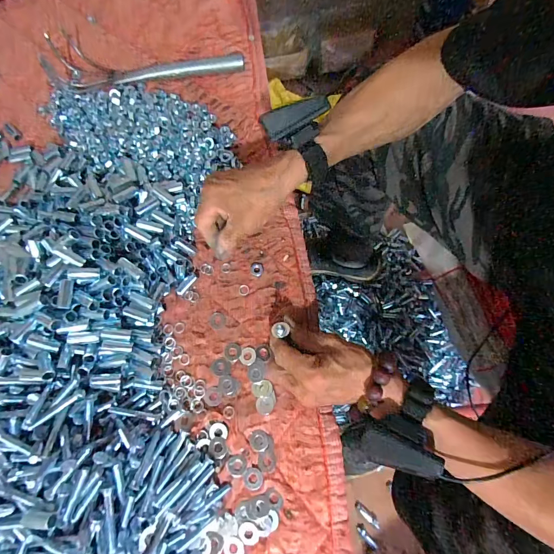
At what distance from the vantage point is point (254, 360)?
0.412m

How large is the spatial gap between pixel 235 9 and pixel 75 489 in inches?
28.85

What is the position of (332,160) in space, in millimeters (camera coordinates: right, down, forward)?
(64, -136, 390)

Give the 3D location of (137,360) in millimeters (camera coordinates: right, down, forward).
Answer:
(-167, 100, 391)

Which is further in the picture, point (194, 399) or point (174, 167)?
point (174, 167)

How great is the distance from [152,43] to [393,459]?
0.698m

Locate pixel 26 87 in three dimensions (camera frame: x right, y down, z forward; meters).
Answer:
(-0.413, -0.312, 0.534)

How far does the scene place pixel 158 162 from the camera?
47.0 centimetres

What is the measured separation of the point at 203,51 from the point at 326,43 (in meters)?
0.636

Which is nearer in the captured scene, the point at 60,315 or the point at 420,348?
the point at 60,315

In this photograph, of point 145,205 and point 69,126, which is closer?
point 145,205

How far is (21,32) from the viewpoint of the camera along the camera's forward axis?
572 mm

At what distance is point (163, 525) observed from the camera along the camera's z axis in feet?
1.134

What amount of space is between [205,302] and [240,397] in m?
0.128

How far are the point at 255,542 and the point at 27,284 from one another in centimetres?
37.8

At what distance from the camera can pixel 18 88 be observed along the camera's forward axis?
0.533m

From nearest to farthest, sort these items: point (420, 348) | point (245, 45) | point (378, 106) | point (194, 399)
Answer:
point (378, 106) < point (194, 399) < point (245, 45) < point (420, 348)

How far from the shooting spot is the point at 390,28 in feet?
3.244

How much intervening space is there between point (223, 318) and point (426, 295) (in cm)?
59.5

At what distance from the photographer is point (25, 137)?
0.509 metres

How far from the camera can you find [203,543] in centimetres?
34.9

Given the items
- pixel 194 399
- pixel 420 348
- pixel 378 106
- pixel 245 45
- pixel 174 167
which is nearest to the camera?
pixel 378 106

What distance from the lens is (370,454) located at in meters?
0.322
